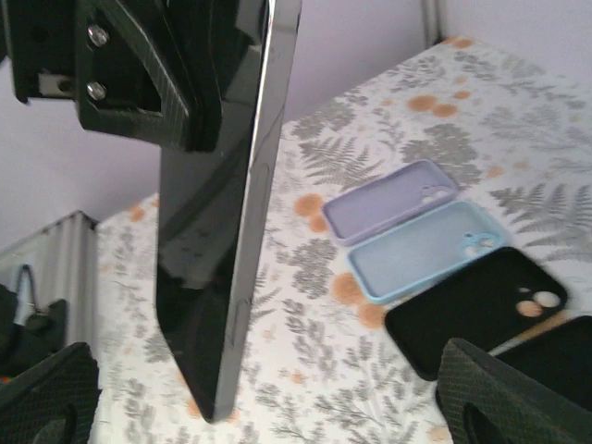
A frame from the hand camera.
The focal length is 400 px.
Looking at this photo, is pixel (393, 147) farther from the camera than pixel (222, 276)? Yes or no? yes
whats closer to the camera the phone located at (216, 213) or pixel (572, 80) The phone located at (216, 213) sits closer.
What is the distance between the camera and pixel (563, 204) (cm)? I'd estimate 42.9 centimetres.
What depth does the camera see pixel (40, 285) at (cm)? Close to 60.7 centimetres.
